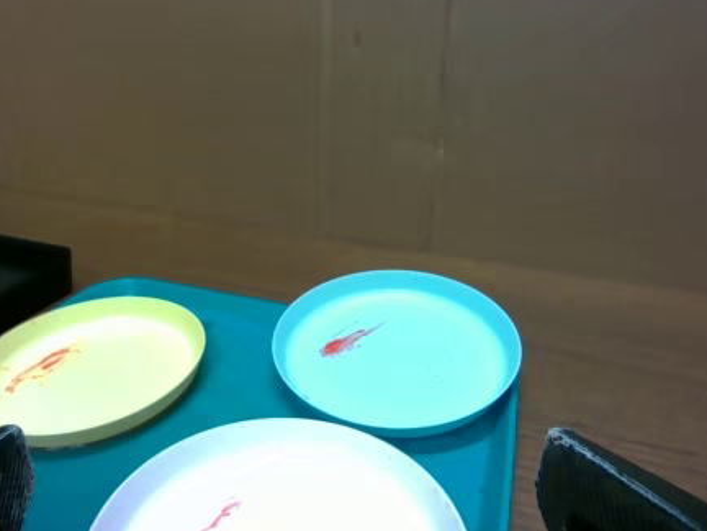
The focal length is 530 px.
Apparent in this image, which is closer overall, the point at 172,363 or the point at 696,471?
the point at 696,471

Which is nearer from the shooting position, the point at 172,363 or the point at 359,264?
the point at 172,363

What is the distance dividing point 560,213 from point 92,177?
69.2 cm

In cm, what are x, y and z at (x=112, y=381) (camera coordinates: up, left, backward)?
(-9.2, 19.2, -40.2)

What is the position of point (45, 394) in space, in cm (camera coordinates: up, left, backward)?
(-10.0, 23.9, -38.4)

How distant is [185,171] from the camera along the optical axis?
0.753 m

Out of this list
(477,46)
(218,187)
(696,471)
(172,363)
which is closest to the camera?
(696,471)

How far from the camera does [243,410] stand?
0.379m

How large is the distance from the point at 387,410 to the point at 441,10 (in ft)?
1.356

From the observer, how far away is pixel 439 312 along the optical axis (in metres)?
0.476

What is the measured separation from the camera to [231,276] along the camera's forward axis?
588 millimetres

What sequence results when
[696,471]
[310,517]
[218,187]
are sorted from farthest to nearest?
[218,187], [696,471], [310,517]

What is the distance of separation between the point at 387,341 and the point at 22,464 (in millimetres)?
373

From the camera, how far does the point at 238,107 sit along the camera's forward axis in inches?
26.89

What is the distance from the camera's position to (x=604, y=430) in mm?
381

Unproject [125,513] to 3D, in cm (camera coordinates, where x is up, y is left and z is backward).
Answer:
(-13.4, 12.3, -27.2)

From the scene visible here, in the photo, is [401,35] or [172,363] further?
[401,35]

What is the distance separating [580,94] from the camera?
21.65 inches

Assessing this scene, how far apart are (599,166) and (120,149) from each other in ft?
2.129

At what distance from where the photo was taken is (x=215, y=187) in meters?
0.745

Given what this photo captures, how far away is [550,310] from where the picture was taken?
53.3cm

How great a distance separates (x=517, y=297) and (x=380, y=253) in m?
0.170

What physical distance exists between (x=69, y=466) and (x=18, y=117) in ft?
2.474
